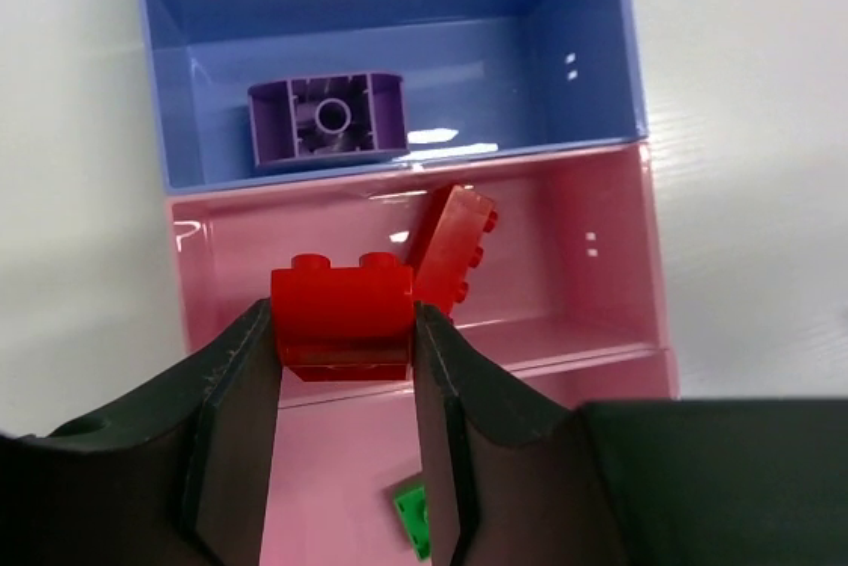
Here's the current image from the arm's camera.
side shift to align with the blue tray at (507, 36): 7.0 cm right
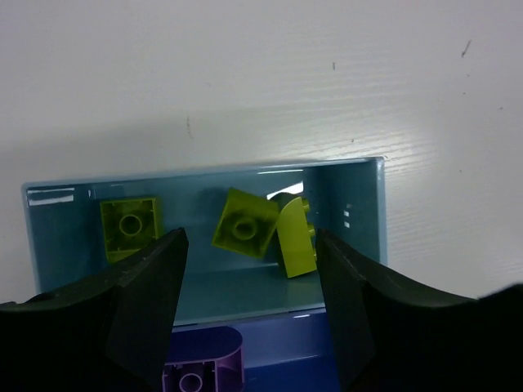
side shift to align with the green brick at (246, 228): 0.4 cm left
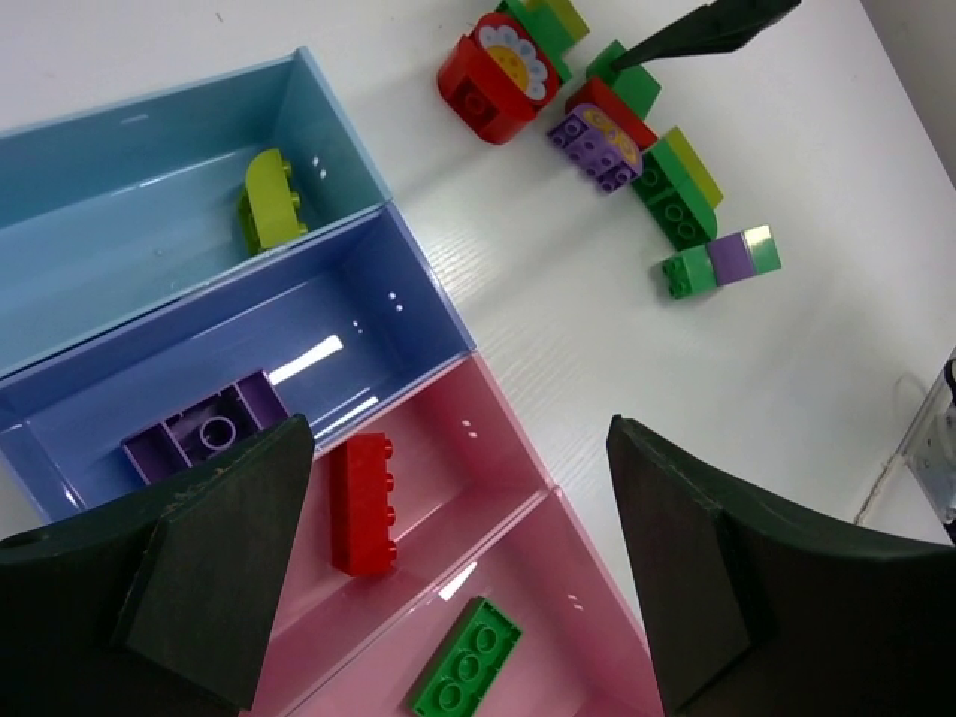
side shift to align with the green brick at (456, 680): 0.8 cm left
